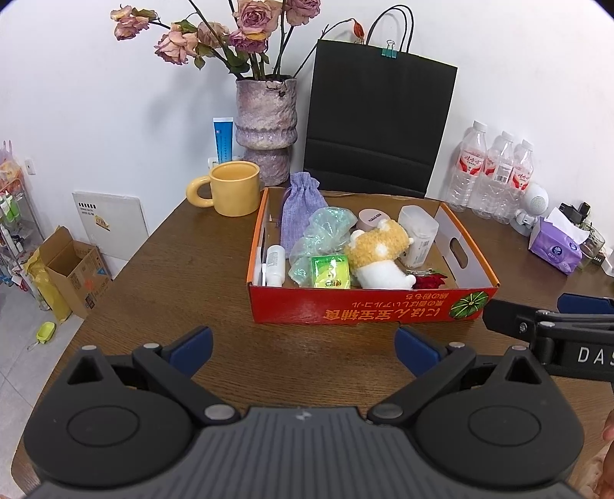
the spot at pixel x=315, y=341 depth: 33.7 centimeters
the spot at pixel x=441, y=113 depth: 42.1 centimeters
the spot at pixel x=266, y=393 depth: 28.2 centimeters
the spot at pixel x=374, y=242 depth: 36.9 centimeters
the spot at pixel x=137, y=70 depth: 56.9 centimeters
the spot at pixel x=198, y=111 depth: 63.9 centimeters
